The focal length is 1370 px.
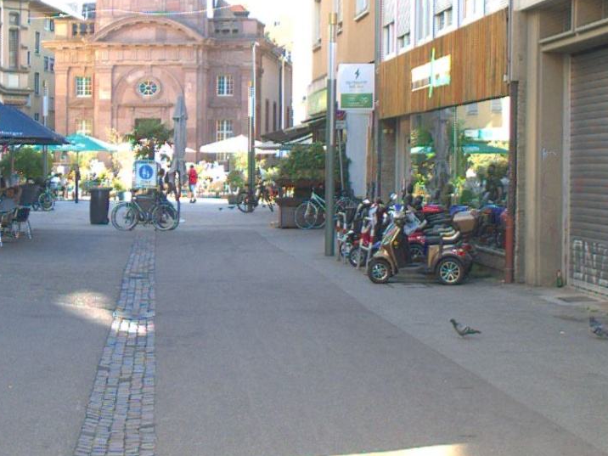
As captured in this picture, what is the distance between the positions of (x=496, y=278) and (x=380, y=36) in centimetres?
1188

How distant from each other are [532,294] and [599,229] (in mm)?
1217

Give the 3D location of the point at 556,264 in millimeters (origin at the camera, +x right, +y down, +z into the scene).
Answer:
(3457, 472, 19463)

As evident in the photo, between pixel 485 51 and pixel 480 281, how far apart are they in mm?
3585

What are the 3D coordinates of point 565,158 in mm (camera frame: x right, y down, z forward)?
(3584, -923, 19426)

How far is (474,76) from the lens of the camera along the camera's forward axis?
2224 centimetres

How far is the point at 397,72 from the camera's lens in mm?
29340

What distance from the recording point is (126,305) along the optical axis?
17.4m

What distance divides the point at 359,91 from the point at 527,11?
11.9m

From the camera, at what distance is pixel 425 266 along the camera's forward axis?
20192mm

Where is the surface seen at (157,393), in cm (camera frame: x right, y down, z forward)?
(-110, 119, 1028)

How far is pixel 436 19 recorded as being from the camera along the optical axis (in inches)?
1008

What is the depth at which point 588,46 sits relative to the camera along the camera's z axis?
18.6 m

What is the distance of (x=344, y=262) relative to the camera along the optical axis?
2390 centimetres

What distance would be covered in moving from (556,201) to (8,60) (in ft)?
133

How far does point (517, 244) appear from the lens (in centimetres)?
2000

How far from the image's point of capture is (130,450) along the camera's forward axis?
8125mm
